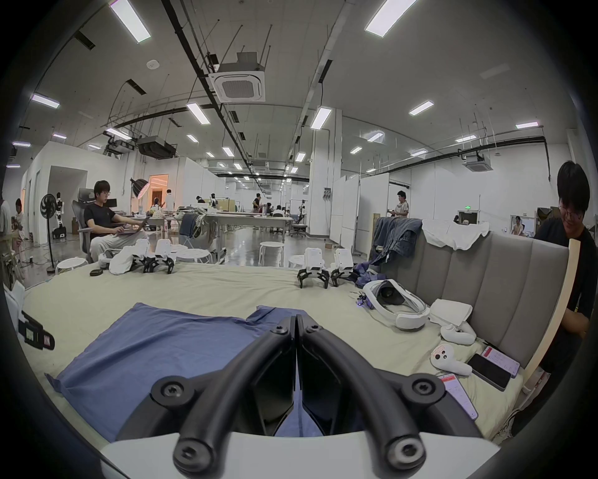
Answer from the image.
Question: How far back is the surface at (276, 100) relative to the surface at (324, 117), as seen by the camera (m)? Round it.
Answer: I'd say 1.2 metres.

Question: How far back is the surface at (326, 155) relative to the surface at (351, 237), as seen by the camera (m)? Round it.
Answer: I'd say 2.0 metres.

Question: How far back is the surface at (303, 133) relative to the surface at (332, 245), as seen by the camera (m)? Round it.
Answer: I'd say 1.7 metres.

